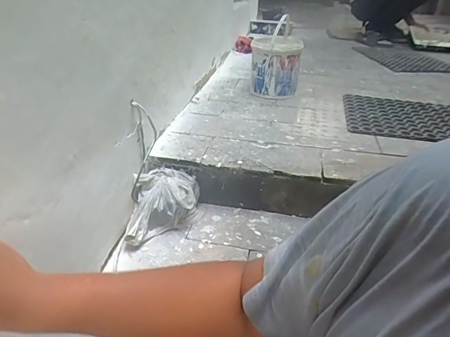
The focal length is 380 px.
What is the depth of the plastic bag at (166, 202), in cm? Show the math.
Endpoints: (126, 242), (194, 177)
Physical size ≈ 22.5 cm
Size in pixels = √((194 − 126)² + (242 − 177)²) = 94 px
Distance = focal length × physical size ÷ size in pixels = 380 × 22.5 ÷ 94 = 91.0 cm
